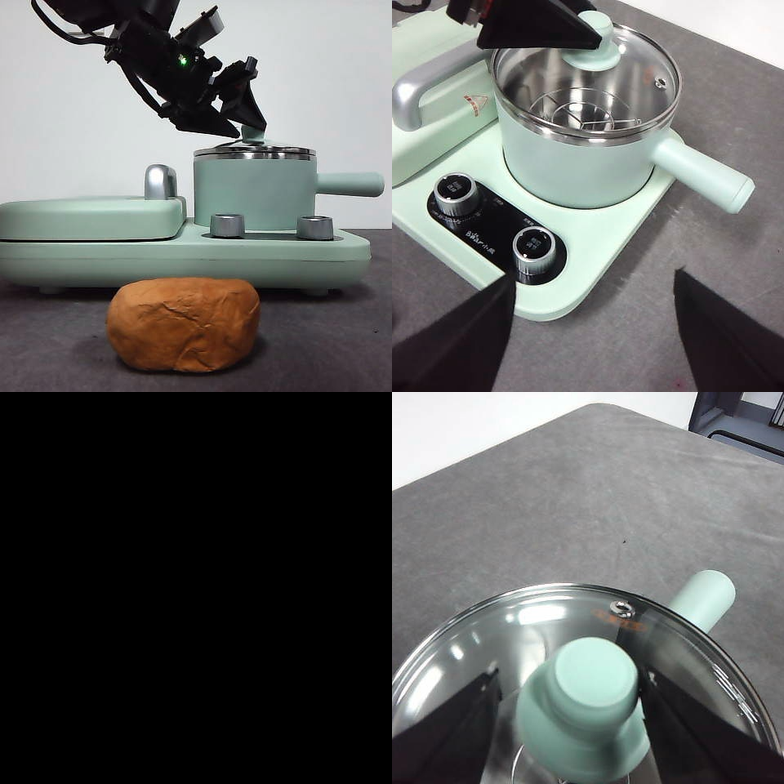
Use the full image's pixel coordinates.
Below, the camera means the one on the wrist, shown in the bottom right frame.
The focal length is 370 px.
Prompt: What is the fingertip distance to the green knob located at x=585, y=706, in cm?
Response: 1.5 cm

